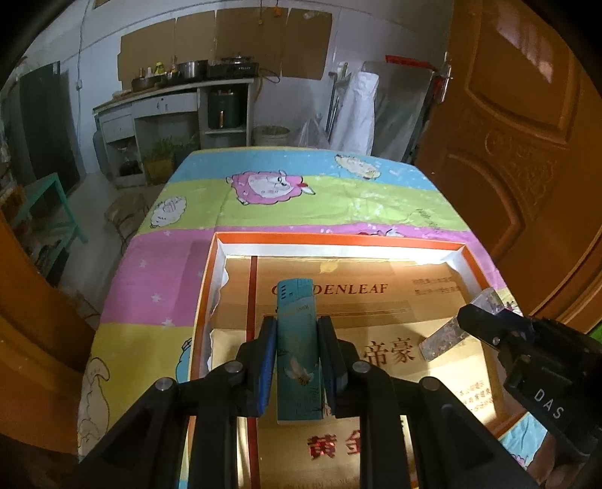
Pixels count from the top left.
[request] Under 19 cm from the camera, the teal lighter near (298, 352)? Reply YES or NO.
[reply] YES
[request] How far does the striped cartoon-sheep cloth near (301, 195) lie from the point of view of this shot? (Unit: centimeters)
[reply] The depth is 32.0 cm.
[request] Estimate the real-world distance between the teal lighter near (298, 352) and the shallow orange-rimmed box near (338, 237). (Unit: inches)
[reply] I get 5.5 in.
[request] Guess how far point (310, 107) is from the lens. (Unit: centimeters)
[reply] It's roughly 155.9 cm from the lens.
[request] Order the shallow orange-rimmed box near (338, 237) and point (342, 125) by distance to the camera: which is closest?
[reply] The nearer one is the shallow orange-rimmed box near (338, 237).
